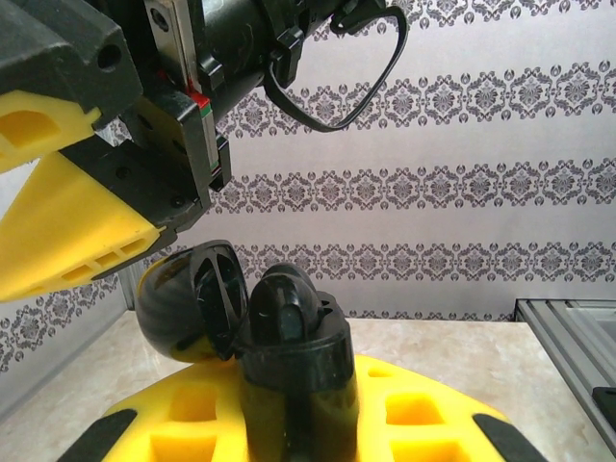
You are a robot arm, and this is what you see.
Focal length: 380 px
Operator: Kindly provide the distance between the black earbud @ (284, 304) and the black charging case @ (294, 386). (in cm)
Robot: 1.3 centimeters
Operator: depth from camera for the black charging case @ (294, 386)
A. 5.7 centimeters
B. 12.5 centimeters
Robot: A
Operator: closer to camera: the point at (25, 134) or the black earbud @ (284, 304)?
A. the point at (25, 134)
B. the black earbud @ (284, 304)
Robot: B
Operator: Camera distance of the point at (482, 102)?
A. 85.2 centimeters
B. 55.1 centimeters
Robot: B
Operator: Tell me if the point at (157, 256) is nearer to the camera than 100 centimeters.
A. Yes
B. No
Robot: A
